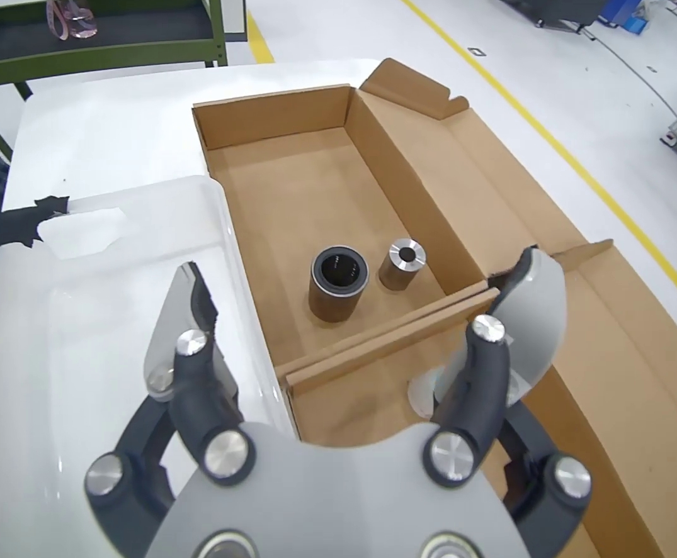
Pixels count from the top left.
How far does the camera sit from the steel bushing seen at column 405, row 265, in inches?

11.9in, roughly.

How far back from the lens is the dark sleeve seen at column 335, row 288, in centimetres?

It's about 26.0cm away.

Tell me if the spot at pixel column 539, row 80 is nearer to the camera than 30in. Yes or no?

No

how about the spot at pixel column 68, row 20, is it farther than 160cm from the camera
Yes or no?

No

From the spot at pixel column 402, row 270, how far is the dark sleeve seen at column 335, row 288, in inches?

Estimated: 3.1in.

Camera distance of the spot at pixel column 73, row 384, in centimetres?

Around 27.1cm.

